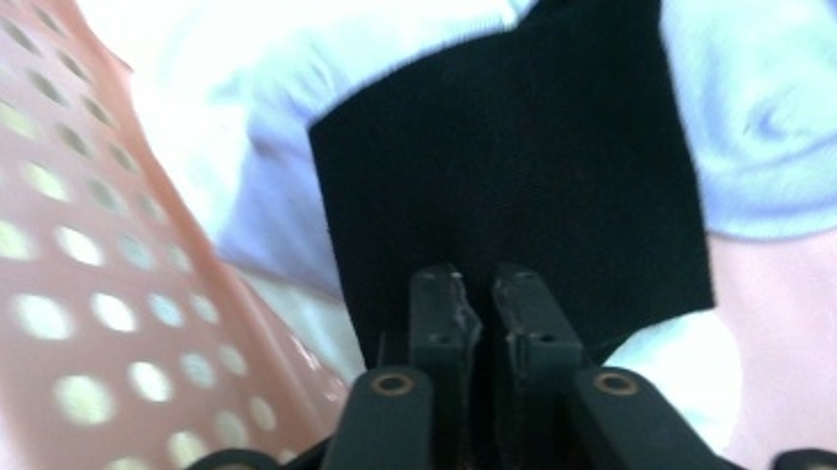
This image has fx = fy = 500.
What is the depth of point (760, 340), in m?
0.13
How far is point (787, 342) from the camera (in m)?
0.13
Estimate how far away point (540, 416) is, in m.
0.08
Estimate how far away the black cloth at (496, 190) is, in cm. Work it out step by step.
Real span ~ 8.5 cm
Edges: (331, 225), (686, 152)
Apparent span = sqrt((686 - 331)**2 + (225 - 152)**2) = 362 px
Distance from the camera = focal length * real span / apparent span = 500 * 8.5 / 362 = 11.7 cm
